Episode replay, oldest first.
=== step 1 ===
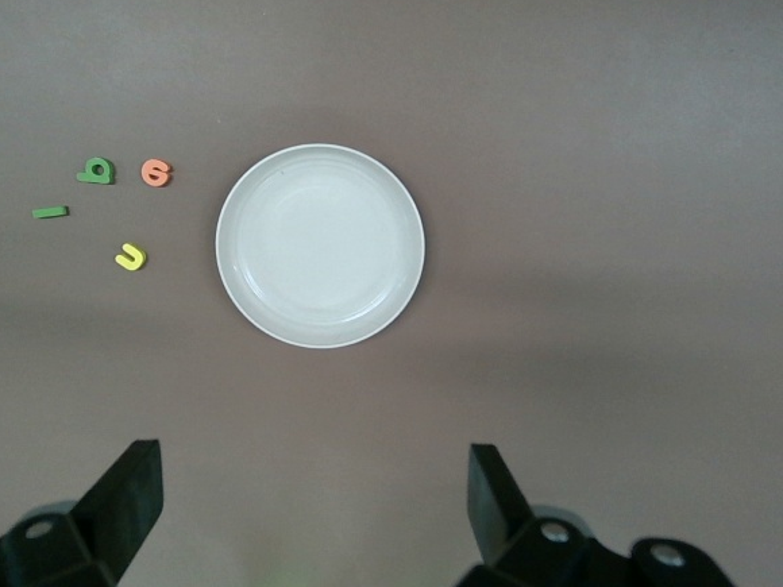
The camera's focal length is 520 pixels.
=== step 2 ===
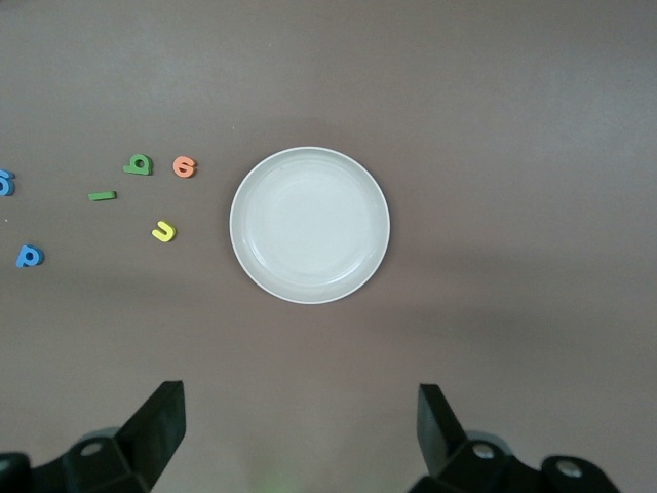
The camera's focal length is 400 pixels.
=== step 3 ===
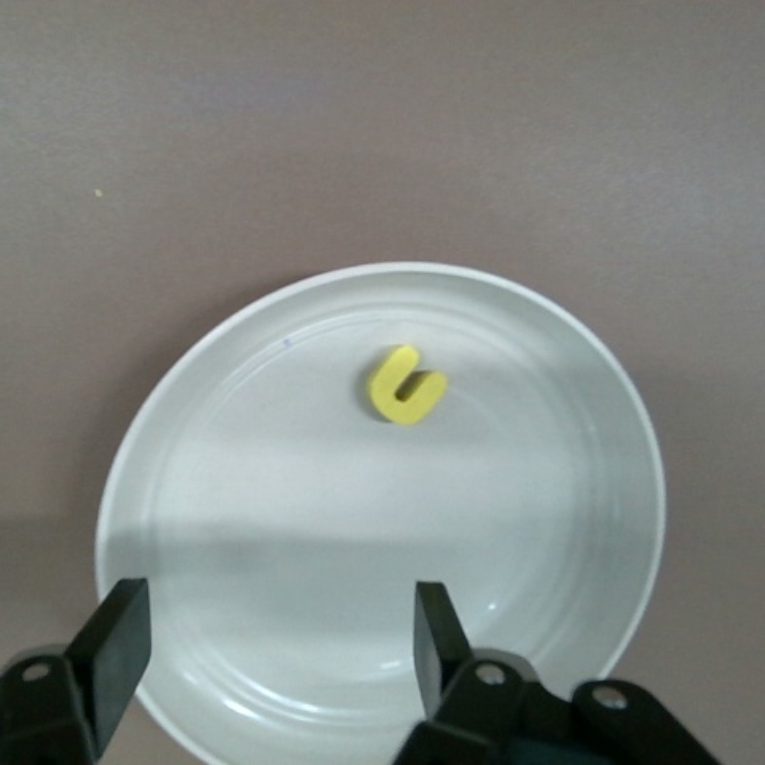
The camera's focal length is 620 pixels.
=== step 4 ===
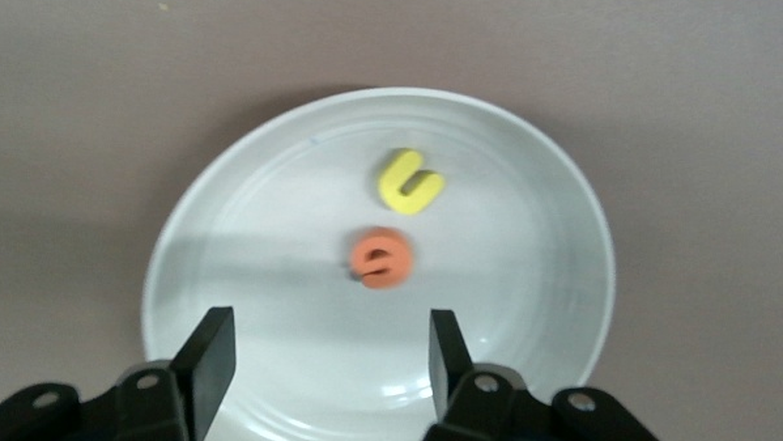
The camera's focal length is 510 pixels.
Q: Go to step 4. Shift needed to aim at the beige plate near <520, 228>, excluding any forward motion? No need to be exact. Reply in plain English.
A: The move is 8 cm to the right and 2 cm up.
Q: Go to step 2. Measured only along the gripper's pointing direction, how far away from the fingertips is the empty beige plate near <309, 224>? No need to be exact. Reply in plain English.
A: Roughly 36 cm.
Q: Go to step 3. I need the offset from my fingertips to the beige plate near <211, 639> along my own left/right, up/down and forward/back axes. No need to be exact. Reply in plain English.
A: Roughly 3 cm to the left, 4 cm down and 6 cm forward.
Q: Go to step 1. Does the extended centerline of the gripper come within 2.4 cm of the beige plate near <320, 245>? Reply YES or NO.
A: NO
